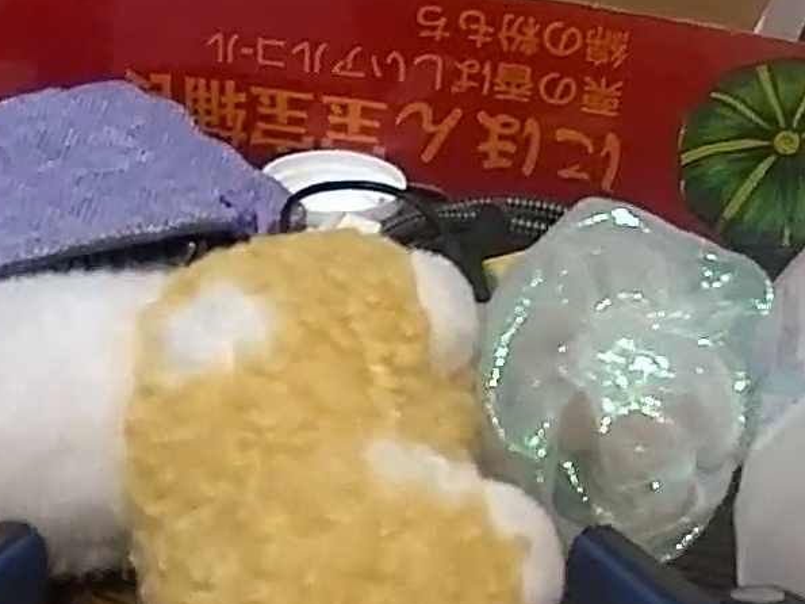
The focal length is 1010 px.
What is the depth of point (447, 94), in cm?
28.9
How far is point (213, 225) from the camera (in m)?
0.244
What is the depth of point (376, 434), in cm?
14.3
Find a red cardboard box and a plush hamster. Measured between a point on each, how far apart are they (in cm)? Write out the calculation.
Red cardboard box: at (529, 41), depth ≈ 27.3 cm
Plush hamster: at (349, 603), depth ≈ 12.3 cm
Difference in the image plane ≈ 12.5 cm
Depth difference = 27.3 - 12.3 = 15.0 cm
Distance = √(difference in the image plane² + depth difference²) = √(12.5² + 15.0²) = 19.5 cm
